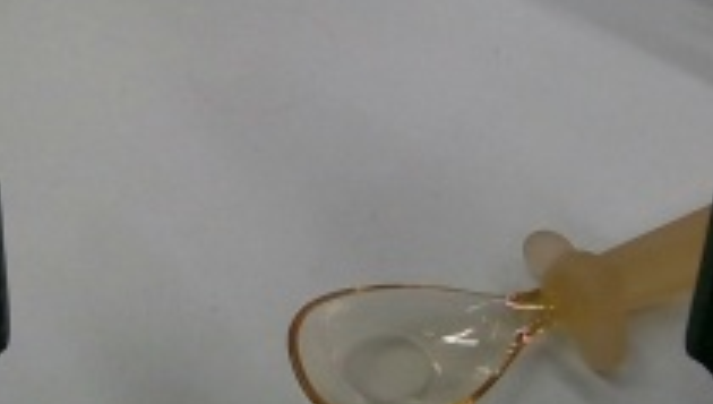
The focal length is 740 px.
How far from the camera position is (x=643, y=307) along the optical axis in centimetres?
14.3

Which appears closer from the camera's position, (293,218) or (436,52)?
(293,218)

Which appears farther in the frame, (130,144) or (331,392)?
(130,144)

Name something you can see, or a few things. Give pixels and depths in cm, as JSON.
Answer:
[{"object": "spoon", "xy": [589, 283], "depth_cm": 13.9}]

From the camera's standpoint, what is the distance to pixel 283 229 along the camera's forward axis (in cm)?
15.6

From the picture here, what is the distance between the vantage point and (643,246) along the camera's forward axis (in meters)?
0.146

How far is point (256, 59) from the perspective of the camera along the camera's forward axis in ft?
0.612

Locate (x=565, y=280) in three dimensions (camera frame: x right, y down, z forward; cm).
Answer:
(3.7, 1.4, 14.0)

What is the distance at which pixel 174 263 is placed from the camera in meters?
0.151

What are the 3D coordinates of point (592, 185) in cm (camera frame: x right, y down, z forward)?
(4.9, -0.4, 16.2)

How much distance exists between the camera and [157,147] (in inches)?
6.67

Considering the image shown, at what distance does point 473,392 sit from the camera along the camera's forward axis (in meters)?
0.134

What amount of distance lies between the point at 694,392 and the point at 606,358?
1.5 cm

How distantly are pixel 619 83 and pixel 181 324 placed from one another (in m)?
0.114

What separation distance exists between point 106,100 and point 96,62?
0.015 m

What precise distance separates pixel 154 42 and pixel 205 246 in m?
0.068

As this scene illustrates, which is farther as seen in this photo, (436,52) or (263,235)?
(436,52)

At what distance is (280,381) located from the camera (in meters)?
0.136
